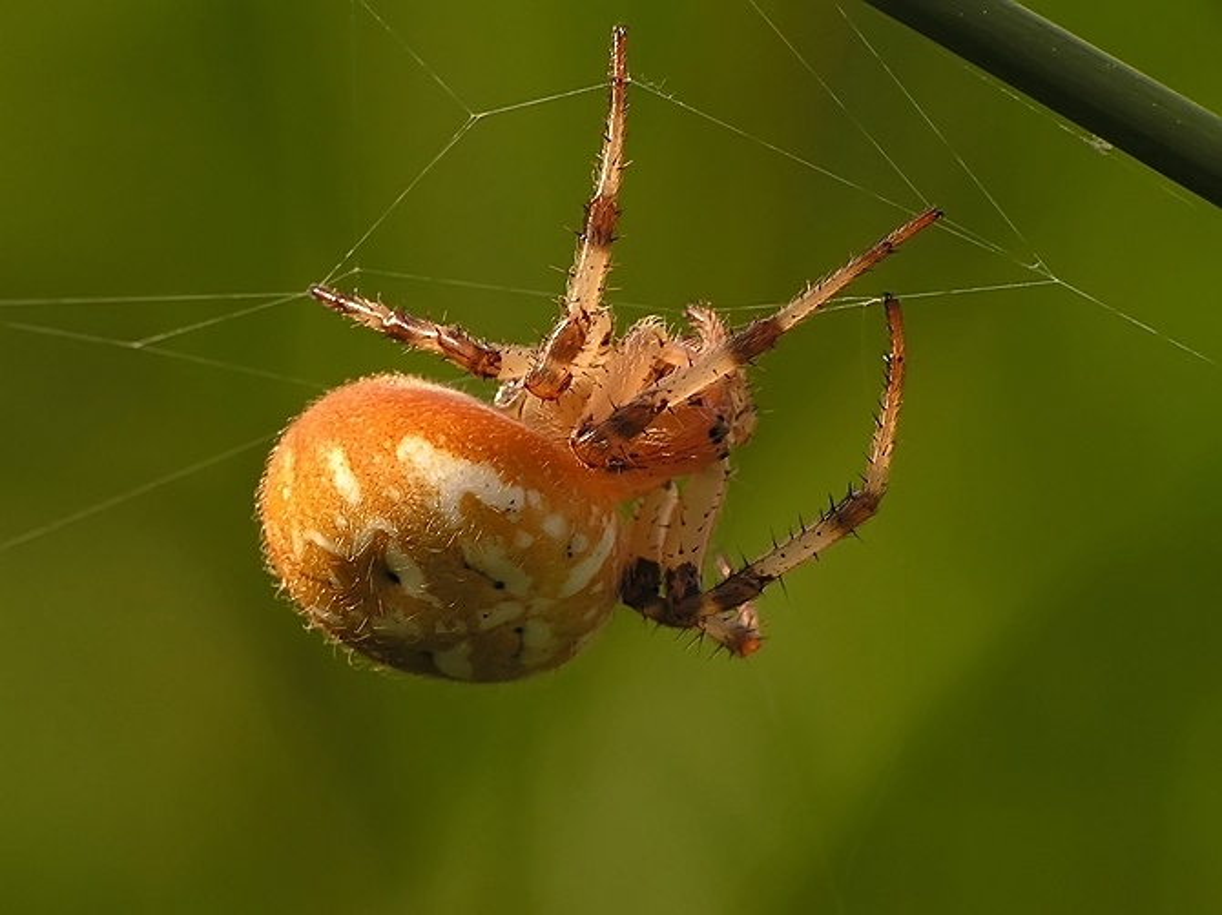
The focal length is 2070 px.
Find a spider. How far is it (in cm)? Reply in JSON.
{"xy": [542, 476], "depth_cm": 6.8}
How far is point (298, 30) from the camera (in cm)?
8.1
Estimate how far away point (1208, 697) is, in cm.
7.8
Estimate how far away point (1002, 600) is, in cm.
8.2
